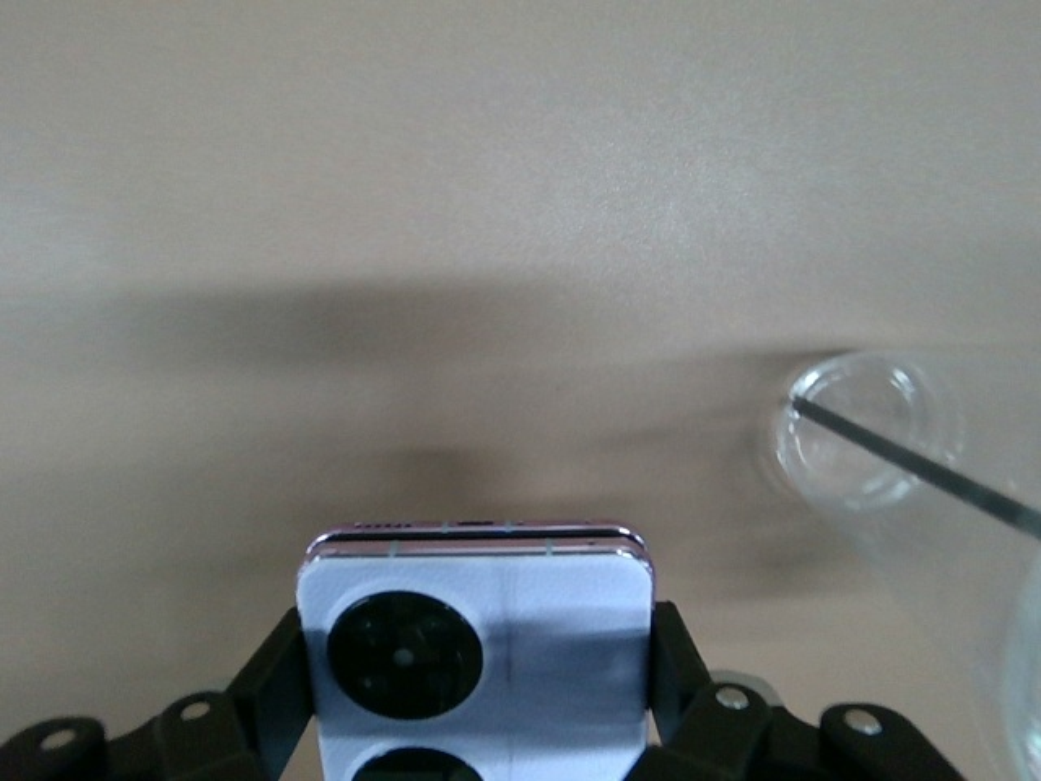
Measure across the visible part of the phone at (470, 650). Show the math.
Actual size ≈ 7.0 cm
Endpoints: (309, 650), (648, 650)
Size in pixels = 648 - 309 = 339 px
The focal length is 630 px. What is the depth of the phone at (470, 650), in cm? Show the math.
Distance = focal length * actual size / size in pixels = 630 * 7.0 / 339 = 13.0 cm
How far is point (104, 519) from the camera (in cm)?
23.4
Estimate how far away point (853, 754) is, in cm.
9.2
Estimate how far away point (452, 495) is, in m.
0.235
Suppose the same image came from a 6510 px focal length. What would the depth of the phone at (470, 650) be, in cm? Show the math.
Distance = focal length * actual size / size in pixels = 6510 * 7.0 / 339 = 134.4 cm
